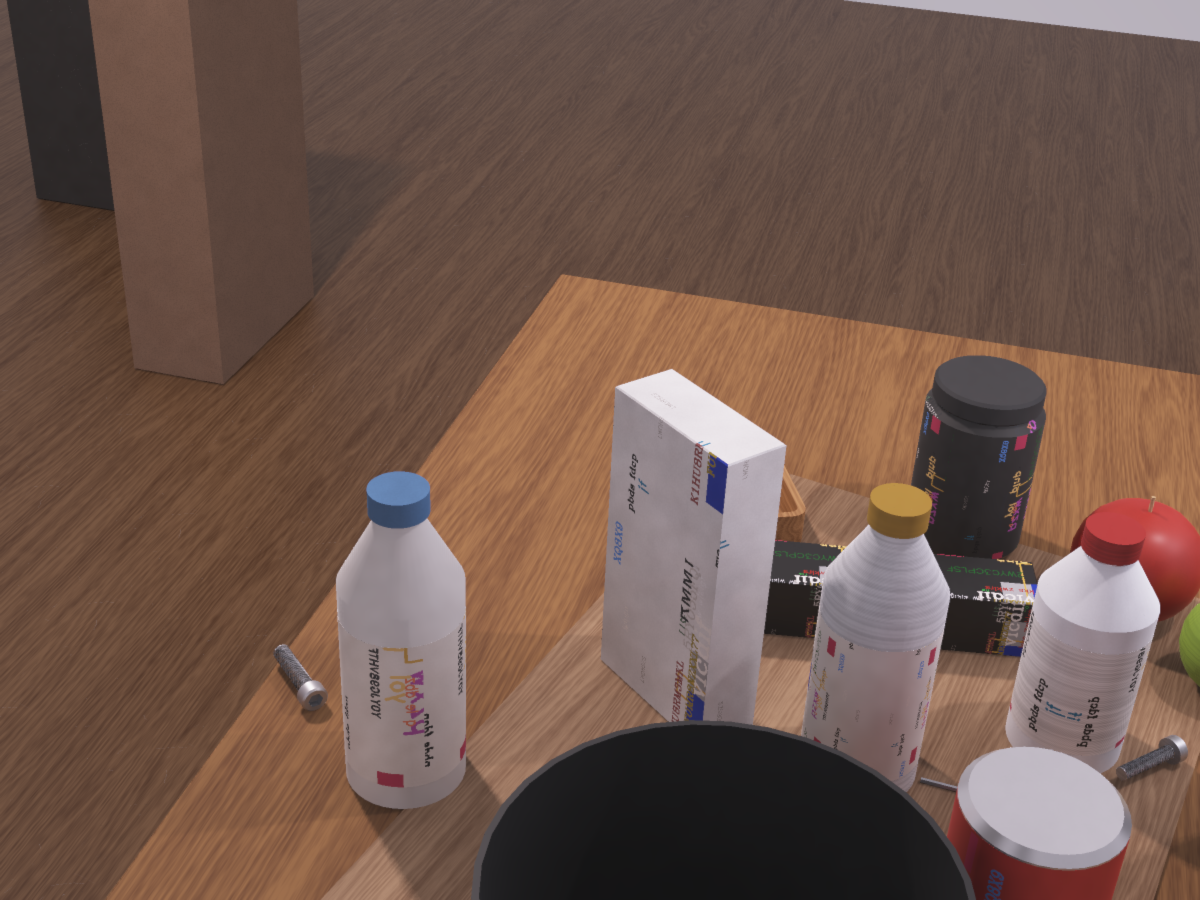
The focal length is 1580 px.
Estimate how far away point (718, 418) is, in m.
0.81
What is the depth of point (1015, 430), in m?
0.97
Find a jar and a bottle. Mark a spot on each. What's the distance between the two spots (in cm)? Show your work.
Jar: pixel (979, 454), depth ≈ 97.8 cm
Bottle: pixel (1086, 646), depth ≈ 81.5 cm
Offset in the image plane ≈ 10.0 cm
Depth offset = 97.8 - 81.5 = 16.3 cm
Straight-line distance = sqrt(offset in the image plane^2 + depth offset^2) = sqrt(10.0^2 + 16.3^2) = 19.1 cm
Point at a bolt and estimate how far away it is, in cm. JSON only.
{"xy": [1165, 753], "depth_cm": 86.2}
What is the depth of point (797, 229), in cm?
347.7
